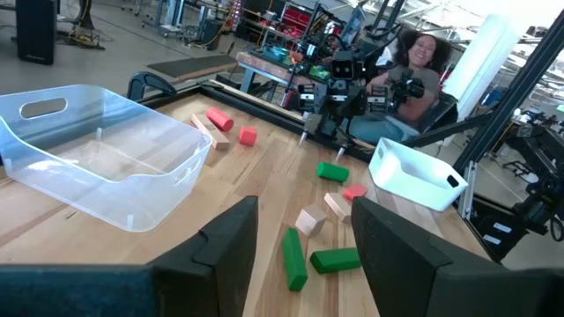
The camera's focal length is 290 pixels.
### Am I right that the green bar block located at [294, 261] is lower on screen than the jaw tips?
yes

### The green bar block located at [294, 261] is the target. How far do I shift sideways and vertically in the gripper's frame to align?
right by 0.2 cm, down by 16.3 cm

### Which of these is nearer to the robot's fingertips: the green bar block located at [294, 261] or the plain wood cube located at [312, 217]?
the green bar block

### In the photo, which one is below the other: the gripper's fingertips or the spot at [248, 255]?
the spot at [248, 255]

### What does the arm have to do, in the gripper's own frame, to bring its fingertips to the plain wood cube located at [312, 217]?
right by 2.9 cm, down by 15.4 cm, forward by 25.3 cm

